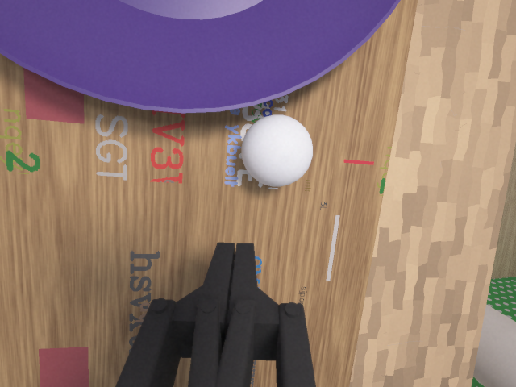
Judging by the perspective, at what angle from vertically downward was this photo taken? ~16 deg
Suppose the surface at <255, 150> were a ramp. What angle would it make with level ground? ~48 deg
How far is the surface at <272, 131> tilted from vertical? ~51 deg
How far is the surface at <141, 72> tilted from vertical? ~58 deg
